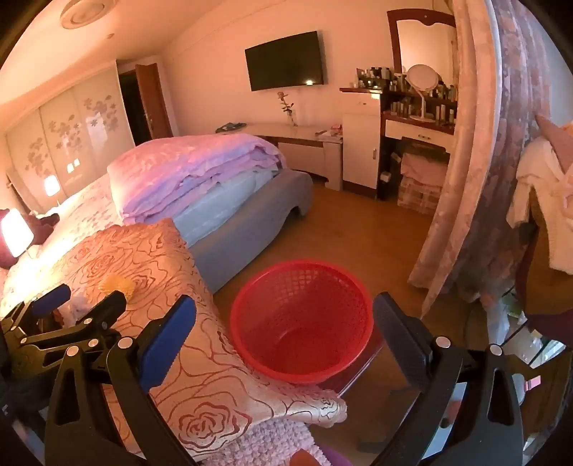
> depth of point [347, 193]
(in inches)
63.5 inches.
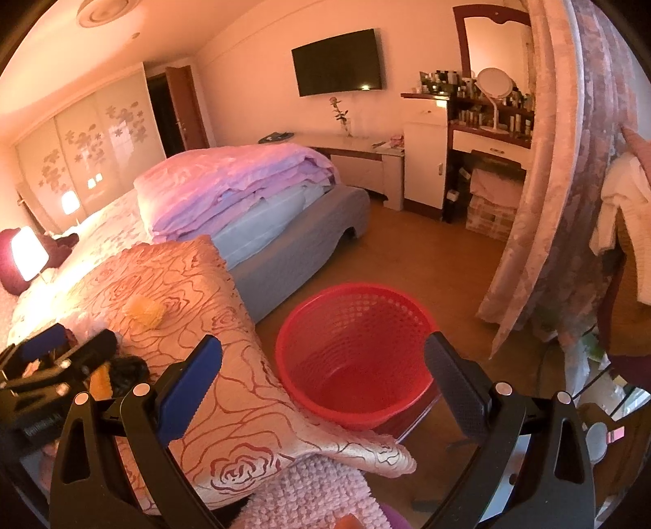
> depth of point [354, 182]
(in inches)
69.3 inches.
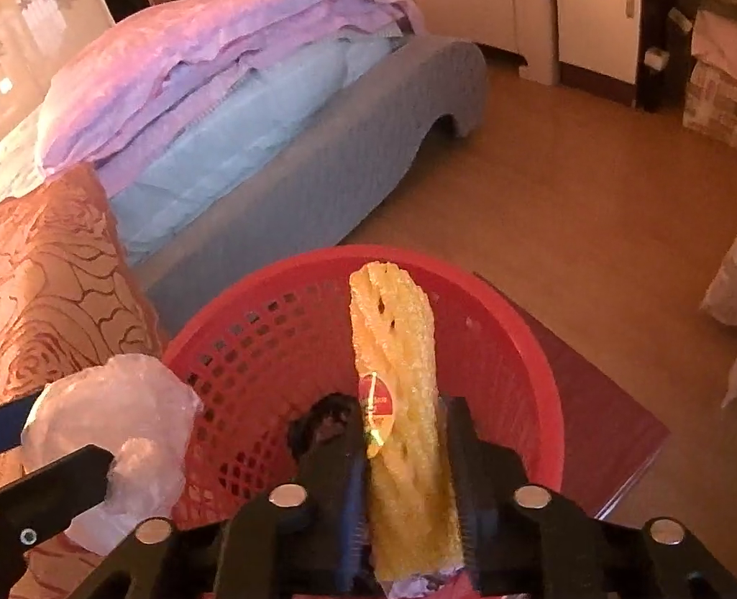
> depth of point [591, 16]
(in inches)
38.8 inches.
